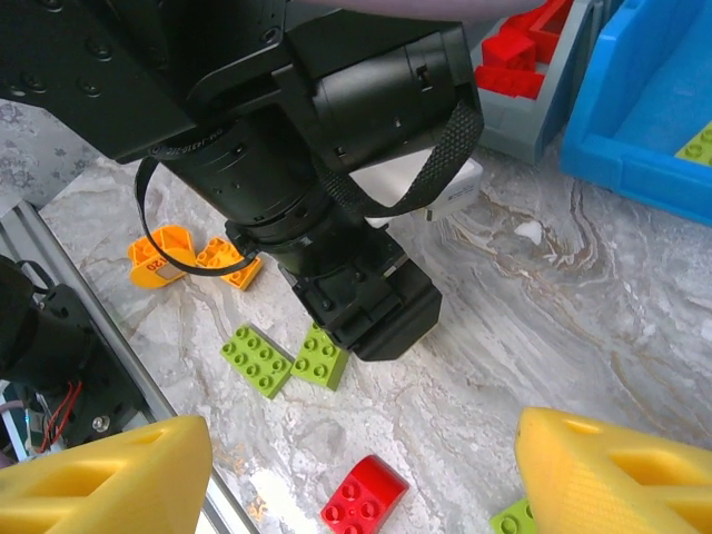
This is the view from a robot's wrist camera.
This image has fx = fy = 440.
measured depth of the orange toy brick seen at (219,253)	40.0 centimetres
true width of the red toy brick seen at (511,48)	4.7 centimetres
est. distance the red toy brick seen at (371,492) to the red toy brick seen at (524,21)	42.3 centimetres
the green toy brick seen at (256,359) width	3.1 centimetres
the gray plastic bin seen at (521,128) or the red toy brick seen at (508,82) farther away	The red toy brick
